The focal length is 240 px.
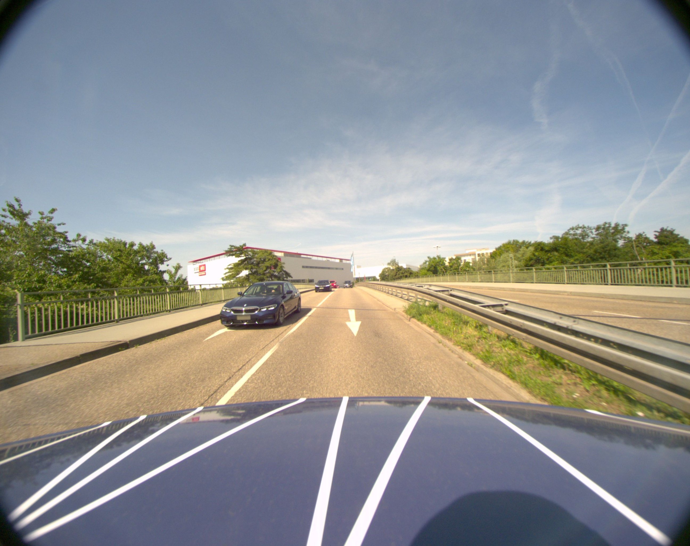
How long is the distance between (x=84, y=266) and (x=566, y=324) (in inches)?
935

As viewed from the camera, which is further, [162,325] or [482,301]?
[482,301]

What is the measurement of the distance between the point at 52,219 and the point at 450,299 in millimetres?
21533

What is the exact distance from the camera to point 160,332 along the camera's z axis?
23.4 feet

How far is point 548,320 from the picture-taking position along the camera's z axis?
7.39 m

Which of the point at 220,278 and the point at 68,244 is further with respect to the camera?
the point at 220,278

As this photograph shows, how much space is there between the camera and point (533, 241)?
73.9m

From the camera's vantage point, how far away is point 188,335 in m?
7.51

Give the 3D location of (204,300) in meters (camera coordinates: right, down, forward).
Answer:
(-8.12, 1.42, 13.87)

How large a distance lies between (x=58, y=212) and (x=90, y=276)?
3846mm

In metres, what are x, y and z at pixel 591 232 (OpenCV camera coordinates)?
(50.24, -8.85, 49.65)

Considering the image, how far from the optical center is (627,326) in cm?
635

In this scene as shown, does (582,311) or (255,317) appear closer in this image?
(255,317)

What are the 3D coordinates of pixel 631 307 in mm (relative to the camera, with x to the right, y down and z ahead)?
(10772, 1197, 9142)

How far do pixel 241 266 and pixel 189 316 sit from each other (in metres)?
35.5

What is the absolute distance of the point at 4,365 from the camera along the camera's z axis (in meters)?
4.69

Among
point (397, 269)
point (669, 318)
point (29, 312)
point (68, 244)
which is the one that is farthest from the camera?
point (397, 269)

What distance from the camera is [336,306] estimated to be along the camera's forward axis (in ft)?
44.2

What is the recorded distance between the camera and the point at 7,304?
702cm

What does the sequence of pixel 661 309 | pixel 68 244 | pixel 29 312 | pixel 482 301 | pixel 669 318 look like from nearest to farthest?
1. pixel 29 312
2. pixel 669 318
3. pixel 661 309
4. pixel 482 301
5. pixel 68 244

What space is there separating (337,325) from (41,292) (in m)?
10.5

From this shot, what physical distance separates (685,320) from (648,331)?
2.47m

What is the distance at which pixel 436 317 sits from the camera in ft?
24.9
